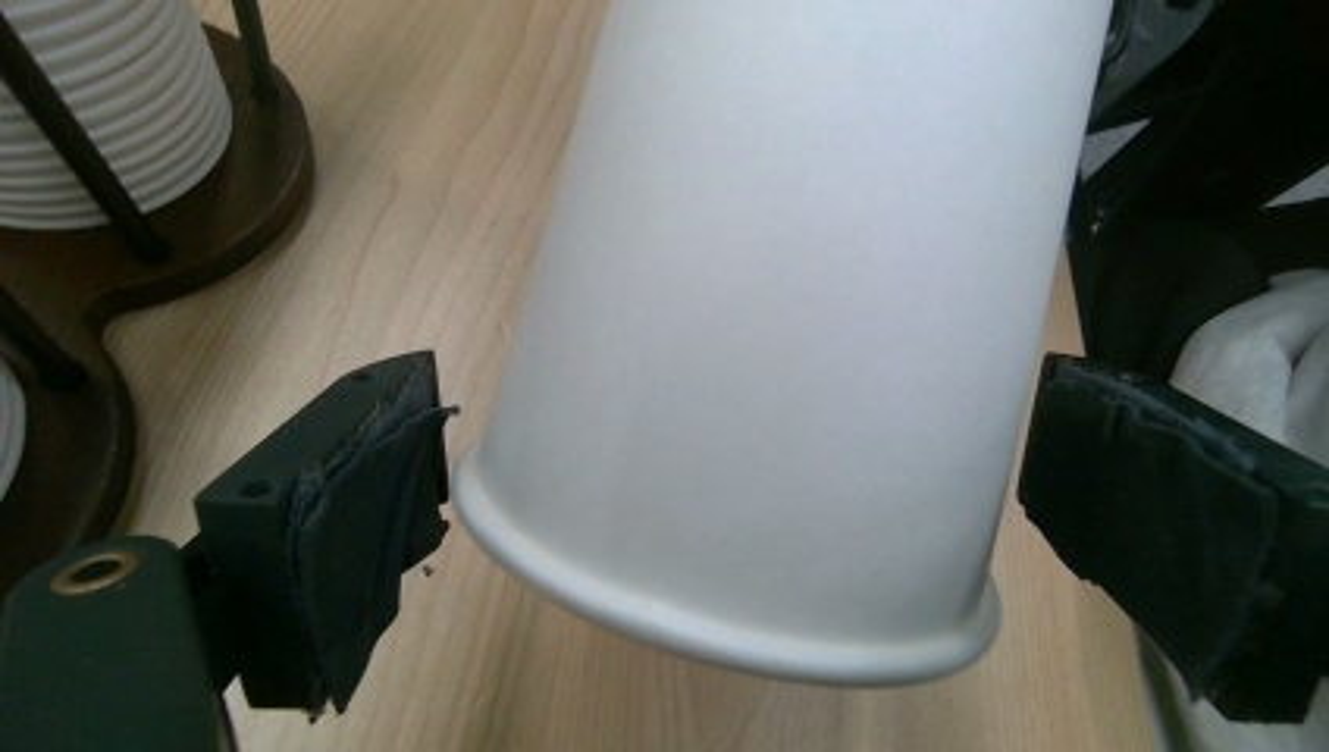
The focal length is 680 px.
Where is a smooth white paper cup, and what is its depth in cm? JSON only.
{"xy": [731, 477], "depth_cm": 7.4}
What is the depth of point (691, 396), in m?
0.074
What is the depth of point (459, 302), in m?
0.203
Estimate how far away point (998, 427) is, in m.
0.080
